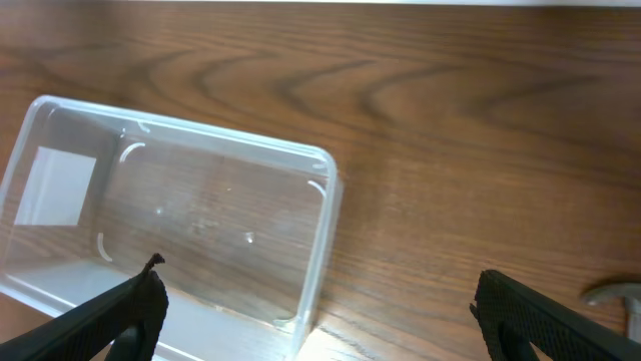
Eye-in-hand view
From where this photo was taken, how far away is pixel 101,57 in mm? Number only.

435

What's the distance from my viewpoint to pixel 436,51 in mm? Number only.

320

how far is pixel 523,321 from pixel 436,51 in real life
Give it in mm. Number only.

302

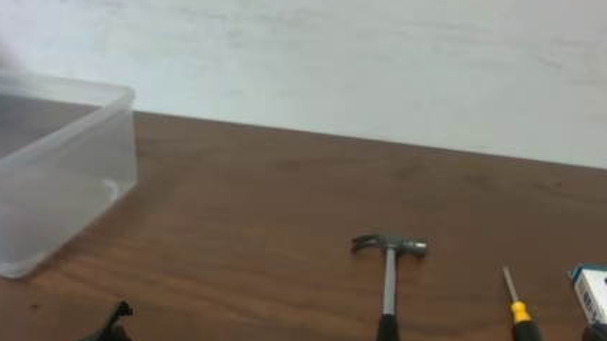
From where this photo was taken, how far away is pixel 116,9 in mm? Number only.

613

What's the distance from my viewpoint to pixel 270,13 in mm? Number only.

569

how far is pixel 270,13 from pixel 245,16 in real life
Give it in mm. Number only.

31

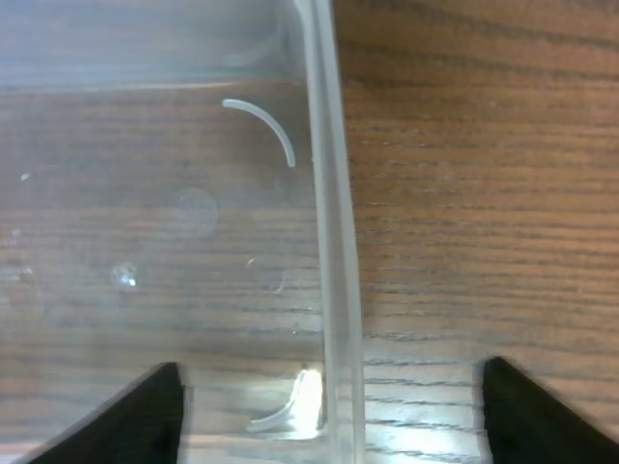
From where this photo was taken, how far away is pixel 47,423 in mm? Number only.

207

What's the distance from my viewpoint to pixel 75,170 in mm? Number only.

187

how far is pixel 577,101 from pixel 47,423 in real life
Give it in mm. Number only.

276

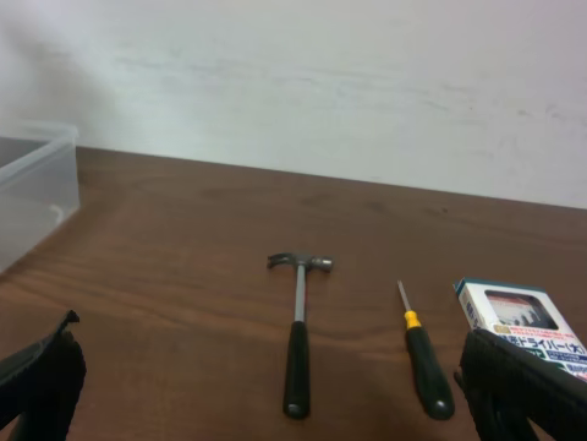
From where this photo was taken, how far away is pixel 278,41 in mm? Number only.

521

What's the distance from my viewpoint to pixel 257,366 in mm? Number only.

300

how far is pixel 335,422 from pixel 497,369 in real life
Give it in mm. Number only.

214

